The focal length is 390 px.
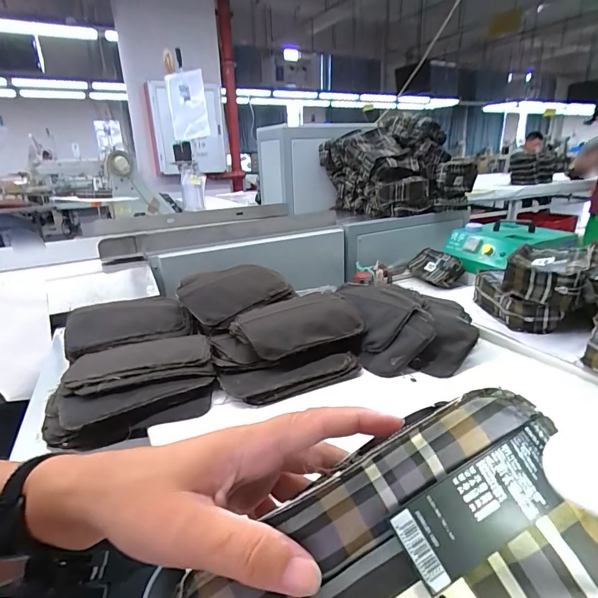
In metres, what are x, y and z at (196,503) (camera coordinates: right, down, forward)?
(-0.049, 0.097, 0.185)

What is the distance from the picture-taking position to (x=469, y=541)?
0.571ft

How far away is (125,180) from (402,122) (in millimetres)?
1331

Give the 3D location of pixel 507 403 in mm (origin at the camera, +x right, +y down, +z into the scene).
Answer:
(104, 52, 193)

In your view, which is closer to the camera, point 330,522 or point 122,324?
point 330,522

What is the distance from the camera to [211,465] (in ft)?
0.646

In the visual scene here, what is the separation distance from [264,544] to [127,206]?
2140 mm

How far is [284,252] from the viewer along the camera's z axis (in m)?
1.330

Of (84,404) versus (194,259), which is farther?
(194,259)

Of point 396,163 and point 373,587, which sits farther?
point 396,163

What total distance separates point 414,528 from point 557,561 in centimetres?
6.2

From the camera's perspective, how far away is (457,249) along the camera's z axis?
143.1 cm

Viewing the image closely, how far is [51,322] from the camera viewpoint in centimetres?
93.6

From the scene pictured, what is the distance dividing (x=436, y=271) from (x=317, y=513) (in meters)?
1.315

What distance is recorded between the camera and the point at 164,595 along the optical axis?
0.779m

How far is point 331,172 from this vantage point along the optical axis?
1.870 meters

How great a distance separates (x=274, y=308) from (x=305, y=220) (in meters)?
0.873

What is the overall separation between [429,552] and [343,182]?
1796 mm

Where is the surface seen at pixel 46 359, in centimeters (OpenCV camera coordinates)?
(-56.7, 13.6, 87.0)

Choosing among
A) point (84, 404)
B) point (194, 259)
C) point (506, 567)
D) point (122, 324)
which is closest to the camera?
point (506, 567)

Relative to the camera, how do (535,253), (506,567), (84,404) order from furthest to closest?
(535,253) → (84,404) → (506,567)

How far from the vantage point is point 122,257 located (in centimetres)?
112.1

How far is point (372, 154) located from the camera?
1.575 meters
